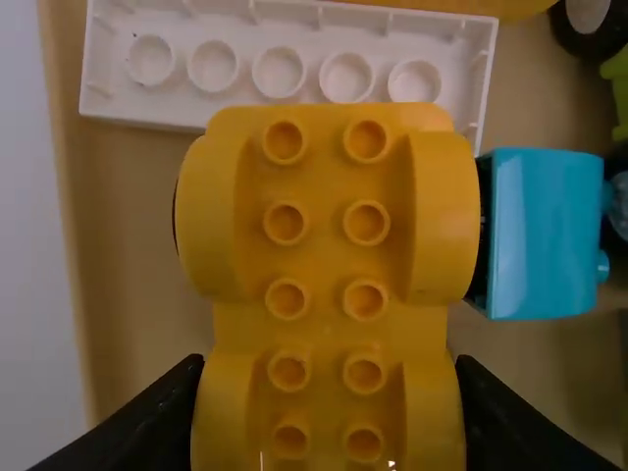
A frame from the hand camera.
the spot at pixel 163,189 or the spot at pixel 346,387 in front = spot at pixel 346,387
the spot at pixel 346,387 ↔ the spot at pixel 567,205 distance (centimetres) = 5.8
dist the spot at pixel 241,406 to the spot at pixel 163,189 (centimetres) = 6.7
